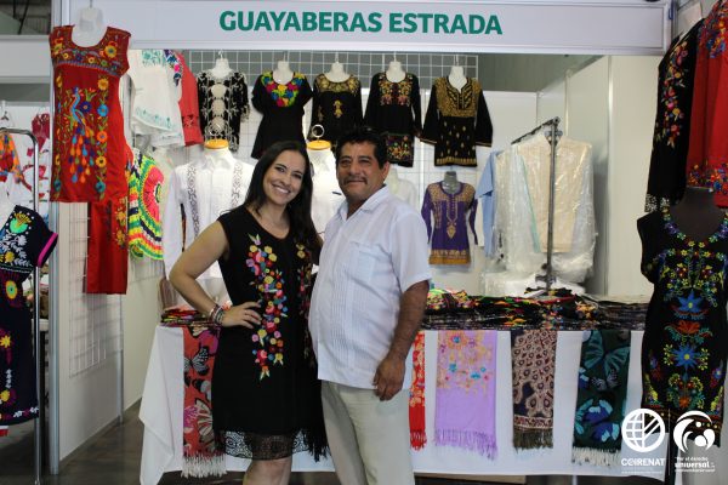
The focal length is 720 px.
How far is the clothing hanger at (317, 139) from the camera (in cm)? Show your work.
Edges: (319, 124), (319, 150)
Real span ~ 16.0 cm
Span in pixels = 150 - 124 = 26 px
Distance from the camera = focal length * real span / span in pixels = 720 * 16.0 / 26 = 443.1 cm
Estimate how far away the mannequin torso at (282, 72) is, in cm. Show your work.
Edges: (283, 60), (283, 84)
Real span ~ 15.0 cm
Span in pixels = 84 - 60 = 24 px
Distance from the camera = focal length * real span / span in pixels = 720 * 15.0 / 24 = 450.0 cm
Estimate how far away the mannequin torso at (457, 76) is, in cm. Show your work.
Edges: (458, 65), (458, 91)
Real span ~ 16.5 cm
Span in pixels = 91 - 65 = 26 px
Distance from the camera = focal length * real span / span in pixels = 720 * 16.5 / 26 = 456.9 cm
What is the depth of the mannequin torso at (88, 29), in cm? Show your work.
Edges: (88, 6), (88, 47)
Real span ~ 19.0 cm
Span in pixels = 47 - 6 = 41 px
Distance from the camera = focal length * real span / span in pixels = 720 * 19.0 / 41 = 333.7 cm
